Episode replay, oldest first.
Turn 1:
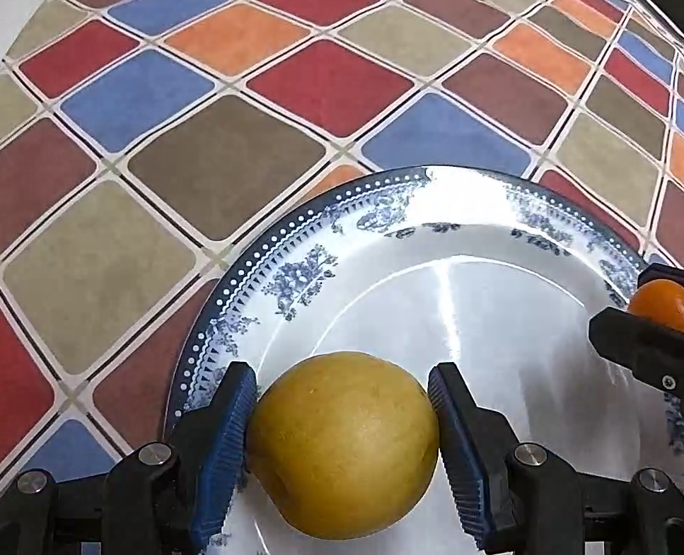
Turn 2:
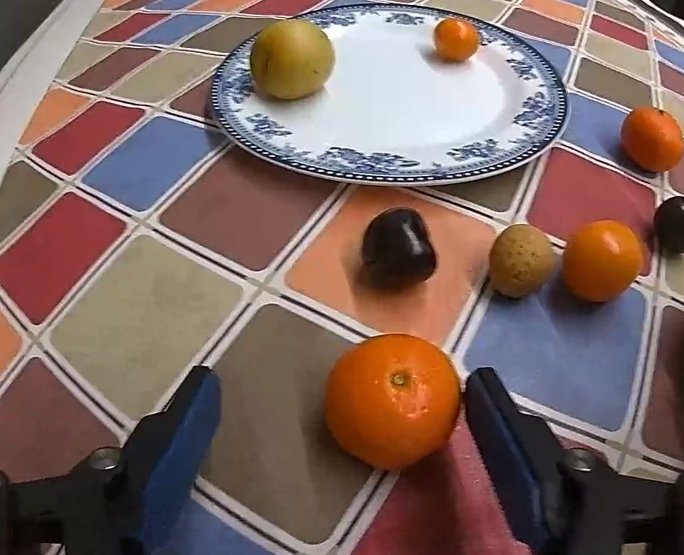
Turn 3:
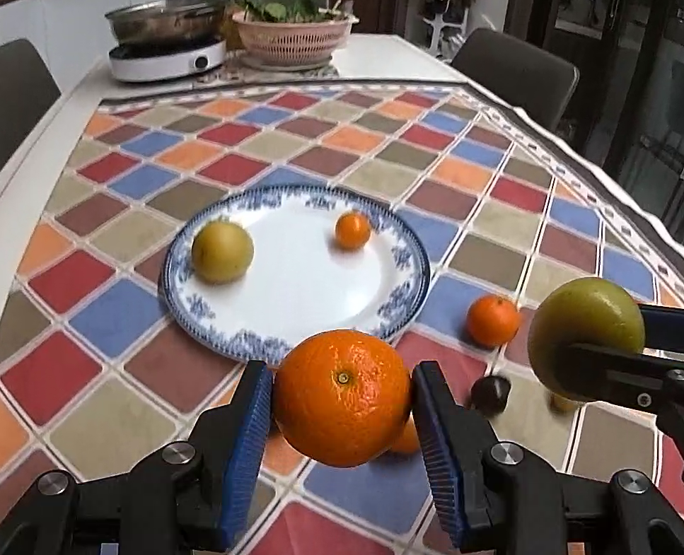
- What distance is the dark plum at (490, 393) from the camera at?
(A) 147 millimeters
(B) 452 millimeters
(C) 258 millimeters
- C
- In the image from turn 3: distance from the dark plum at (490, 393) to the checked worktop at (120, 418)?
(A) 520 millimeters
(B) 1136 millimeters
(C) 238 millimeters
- C
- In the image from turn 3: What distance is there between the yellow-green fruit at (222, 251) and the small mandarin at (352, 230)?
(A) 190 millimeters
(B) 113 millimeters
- B
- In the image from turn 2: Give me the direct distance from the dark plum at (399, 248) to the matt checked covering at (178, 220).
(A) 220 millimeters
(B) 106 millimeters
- B
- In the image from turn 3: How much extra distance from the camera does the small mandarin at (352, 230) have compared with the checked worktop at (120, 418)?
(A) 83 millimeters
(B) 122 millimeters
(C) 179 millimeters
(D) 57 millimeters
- B
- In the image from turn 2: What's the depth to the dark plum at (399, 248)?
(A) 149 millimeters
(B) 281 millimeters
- A
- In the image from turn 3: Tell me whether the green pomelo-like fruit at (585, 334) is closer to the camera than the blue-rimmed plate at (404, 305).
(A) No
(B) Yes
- B
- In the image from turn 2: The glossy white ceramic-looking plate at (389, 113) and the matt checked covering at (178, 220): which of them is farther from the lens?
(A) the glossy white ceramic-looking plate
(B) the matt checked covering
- A
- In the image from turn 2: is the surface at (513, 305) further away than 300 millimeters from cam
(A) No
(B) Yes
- A
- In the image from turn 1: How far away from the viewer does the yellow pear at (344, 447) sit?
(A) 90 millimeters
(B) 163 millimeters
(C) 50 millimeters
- A
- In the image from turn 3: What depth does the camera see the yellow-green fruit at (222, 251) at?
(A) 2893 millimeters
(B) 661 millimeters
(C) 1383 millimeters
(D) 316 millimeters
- D
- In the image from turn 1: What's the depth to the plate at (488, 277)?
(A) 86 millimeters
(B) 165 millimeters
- B
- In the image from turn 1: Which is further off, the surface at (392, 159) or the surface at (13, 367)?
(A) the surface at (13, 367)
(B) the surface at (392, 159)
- B
